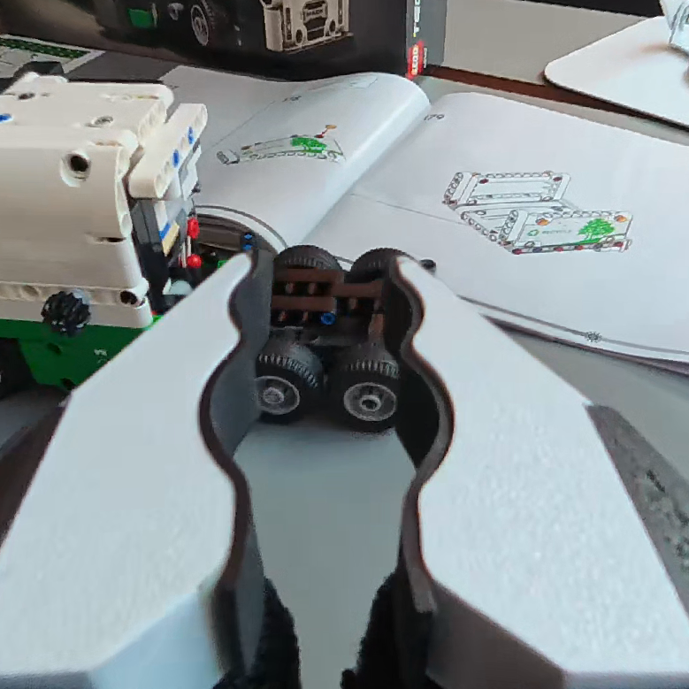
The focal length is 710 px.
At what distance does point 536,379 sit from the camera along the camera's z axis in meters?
0.100

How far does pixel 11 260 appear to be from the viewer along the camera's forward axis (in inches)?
8.26

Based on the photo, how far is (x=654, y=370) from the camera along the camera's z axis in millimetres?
262

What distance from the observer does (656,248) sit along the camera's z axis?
31.5cm

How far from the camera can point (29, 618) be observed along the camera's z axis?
68mm

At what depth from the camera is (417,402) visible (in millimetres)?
103

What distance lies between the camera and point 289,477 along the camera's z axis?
0.231 metres
